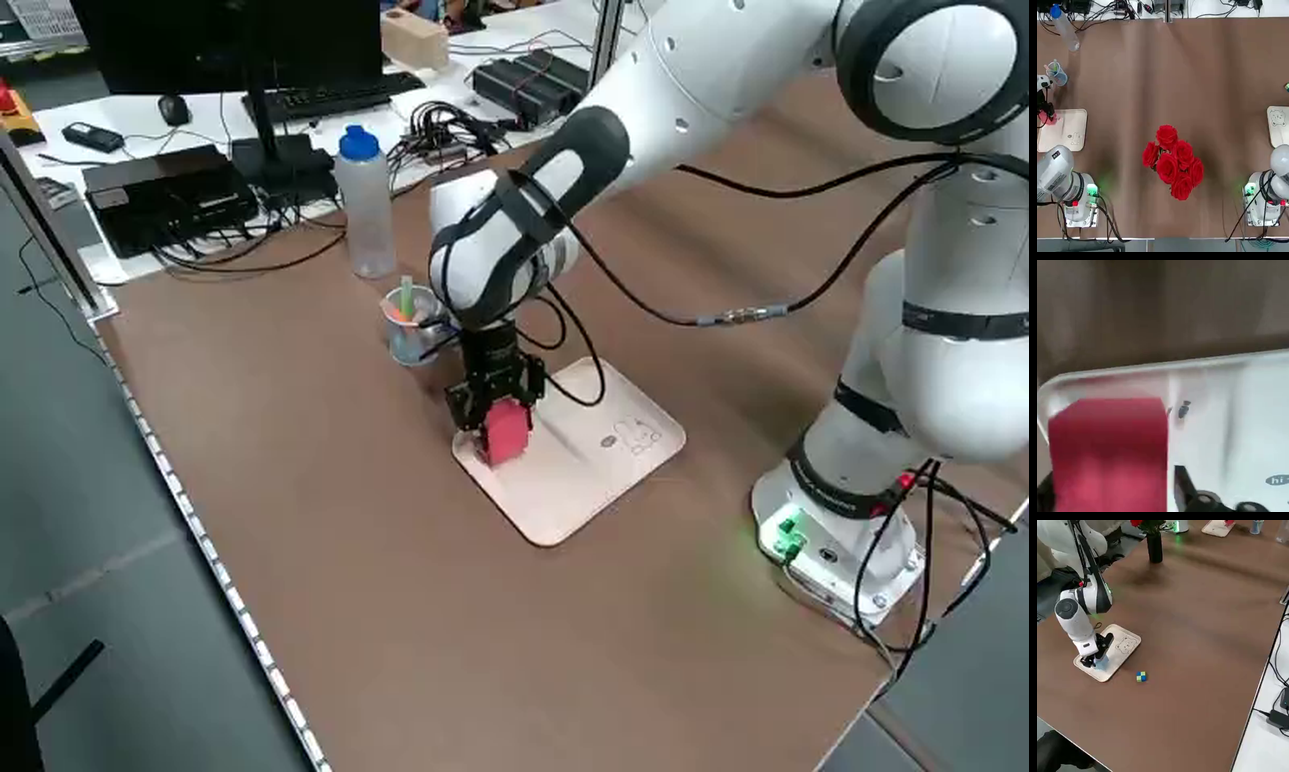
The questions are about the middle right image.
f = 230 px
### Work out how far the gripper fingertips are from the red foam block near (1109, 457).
~51 millimetres

